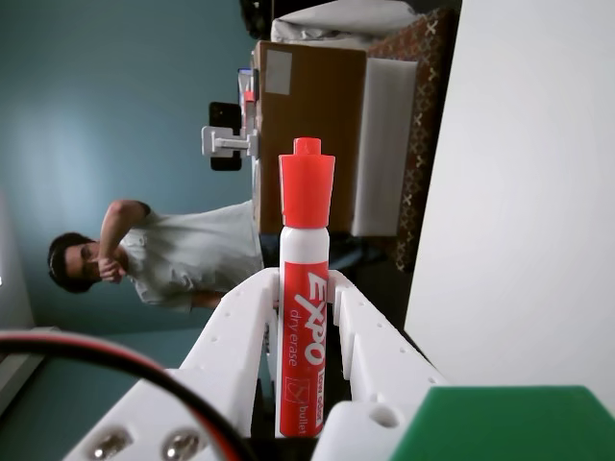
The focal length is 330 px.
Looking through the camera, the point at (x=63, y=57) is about 2.189 metres away.
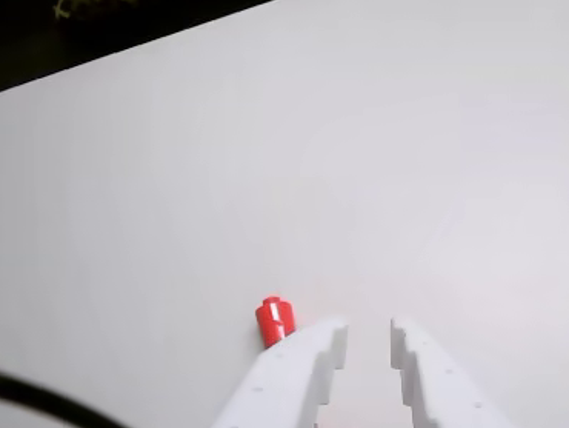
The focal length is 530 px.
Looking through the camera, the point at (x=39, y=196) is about 0.381 metres away.
